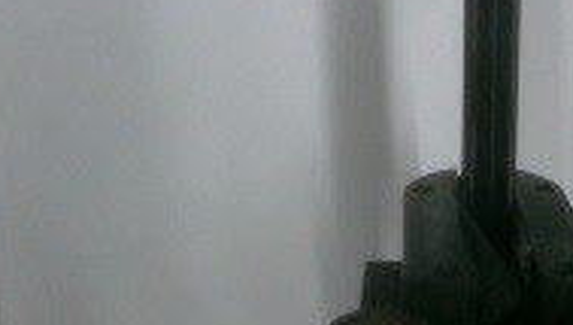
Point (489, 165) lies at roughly 9.1cm from the camera.
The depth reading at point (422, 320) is 7.1cm.
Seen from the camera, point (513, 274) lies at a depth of 8.5cm.
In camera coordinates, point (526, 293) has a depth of 7.9cm.
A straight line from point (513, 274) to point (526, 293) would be 0.6cm long.
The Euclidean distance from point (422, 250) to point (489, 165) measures 1.8cm.
